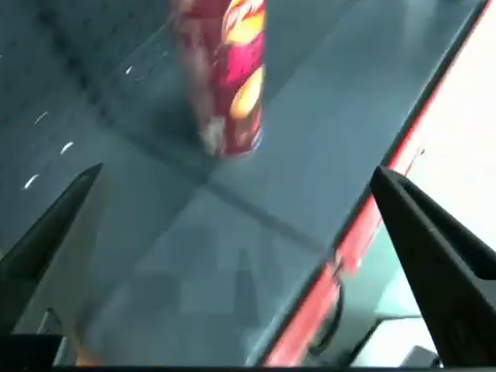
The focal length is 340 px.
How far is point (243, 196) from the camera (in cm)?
33.8
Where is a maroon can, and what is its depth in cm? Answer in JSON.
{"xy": [219, 25], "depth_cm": 22.1}
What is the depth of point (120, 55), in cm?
37.3
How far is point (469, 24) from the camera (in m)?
0.414
